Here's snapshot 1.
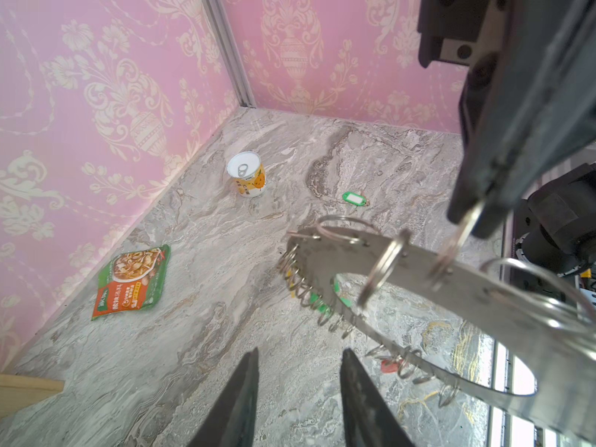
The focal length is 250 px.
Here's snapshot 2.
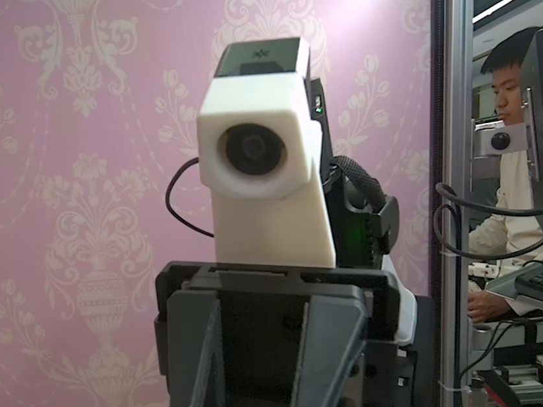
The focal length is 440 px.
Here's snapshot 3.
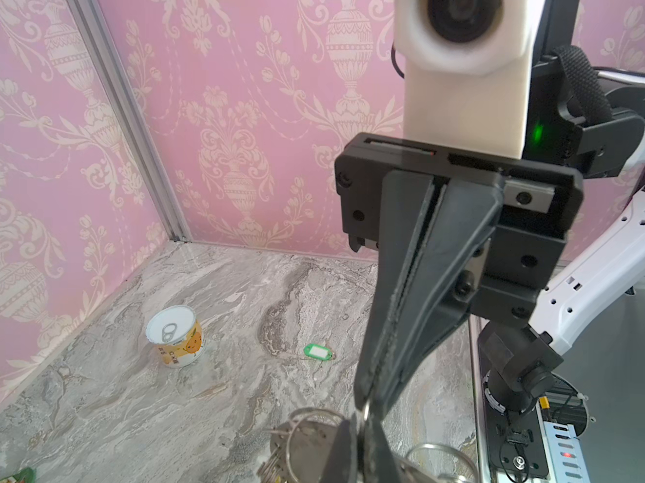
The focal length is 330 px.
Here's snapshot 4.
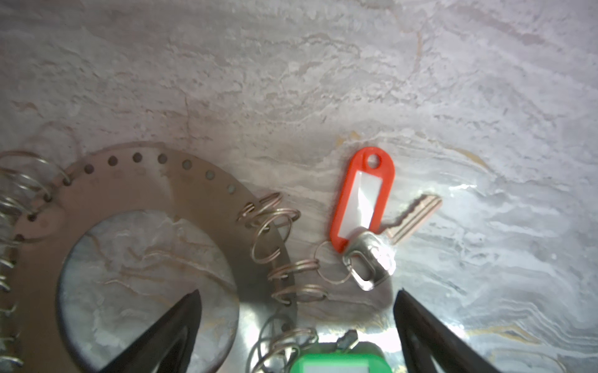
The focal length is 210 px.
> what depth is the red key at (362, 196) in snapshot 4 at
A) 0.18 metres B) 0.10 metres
B
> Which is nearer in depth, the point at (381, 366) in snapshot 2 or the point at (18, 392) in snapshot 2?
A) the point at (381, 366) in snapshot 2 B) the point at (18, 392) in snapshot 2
A
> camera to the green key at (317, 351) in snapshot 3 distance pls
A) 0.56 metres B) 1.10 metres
A
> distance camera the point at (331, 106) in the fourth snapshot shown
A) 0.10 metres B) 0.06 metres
A
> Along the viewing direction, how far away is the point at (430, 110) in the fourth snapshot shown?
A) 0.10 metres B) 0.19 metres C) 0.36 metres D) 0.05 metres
A
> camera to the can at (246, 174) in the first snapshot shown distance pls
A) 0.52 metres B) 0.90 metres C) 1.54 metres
A
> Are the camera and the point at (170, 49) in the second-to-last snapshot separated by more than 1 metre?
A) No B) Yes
A
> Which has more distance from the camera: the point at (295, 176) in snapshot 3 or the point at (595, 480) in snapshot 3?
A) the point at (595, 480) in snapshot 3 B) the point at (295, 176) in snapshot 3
B
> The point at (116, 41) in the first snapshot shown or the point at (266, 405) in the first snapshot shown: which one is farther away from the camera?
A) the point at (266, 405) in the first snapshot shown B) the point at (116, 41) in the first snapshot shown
B
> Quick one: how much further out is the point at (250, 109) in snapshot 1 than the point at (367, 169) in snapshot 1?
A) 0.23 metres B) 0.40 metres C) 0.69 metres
A
